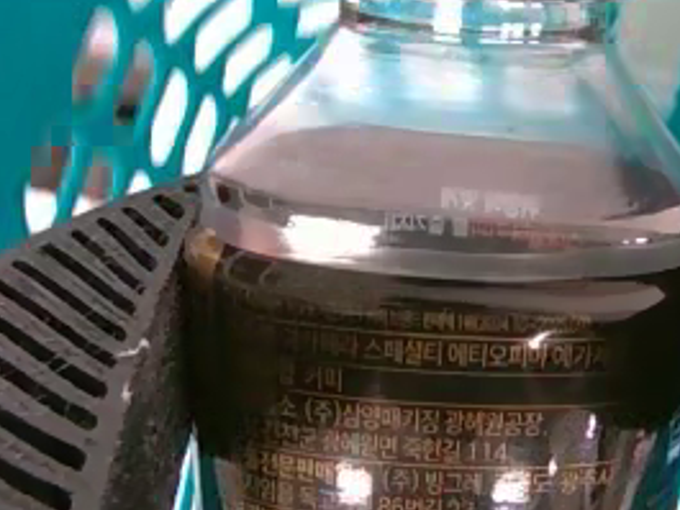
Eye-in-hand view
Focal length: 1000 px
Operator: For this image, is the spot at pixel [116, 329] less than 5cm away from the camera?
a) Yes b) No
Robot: b
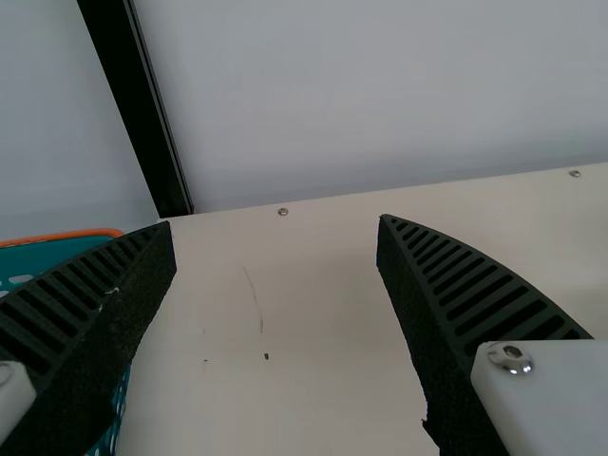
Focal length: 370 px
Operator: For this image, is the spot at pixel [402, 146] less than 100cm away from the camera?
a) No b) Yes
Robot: b
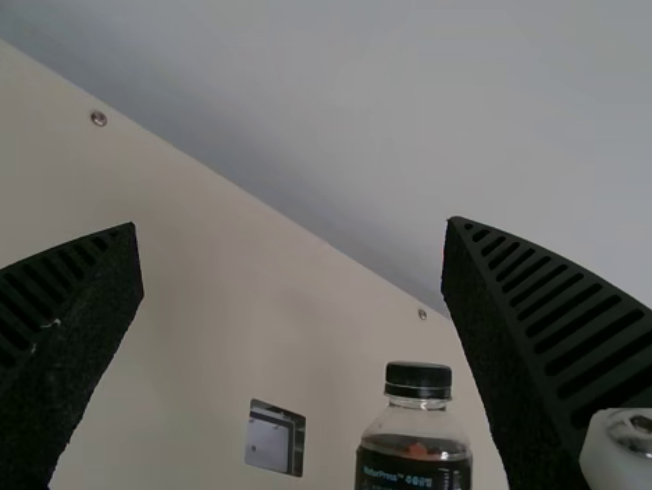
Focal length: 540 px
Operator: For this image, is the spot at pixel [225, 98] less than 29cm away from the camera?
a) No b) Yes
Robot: a
